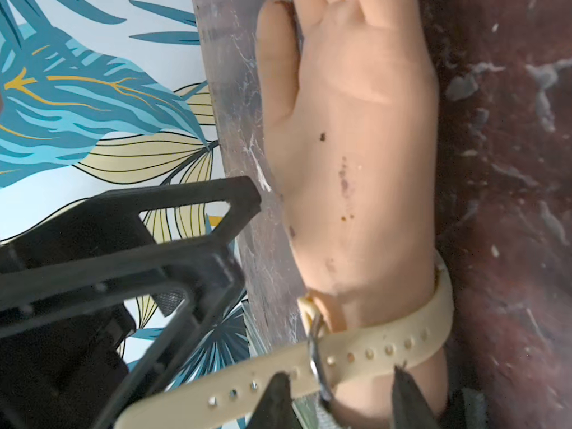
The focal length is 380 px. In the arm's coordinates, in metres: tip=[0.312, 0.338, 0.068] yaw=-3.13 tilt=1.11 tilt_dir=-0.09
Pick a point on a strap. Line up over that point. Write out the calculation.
Strap: at (203, 404)
Spot straight below the gripper: (502, 317)
Gap right in the image ≈ -0.017 m
Gap up in the image ≈ -0.007 m
Image right, in the arm's axes = (cos(yaw), sin(yaw)) = (cos(-3.13), sin(-3.13)) = (-1.000, -0.012)
Image up, in the arm's axes = (-sin(yaw), cos(yaw)) = (0.012, -1.000)
Move = gap right × image right + gap up × image up = -0.017 × (-1.000, -0.012) + (-0.007) × (0.012, -1.000) = (0.017, 0.007) m
Target = tip + move = (0.312, 0.338) + (0.017, 0.007) = (0.329, 0.345) m
Length of the move = √(0.017² + 0.007²) = 0.018 m
Lined up to begin with (within 0.02 m)? 0.018 < 0.02, so yes
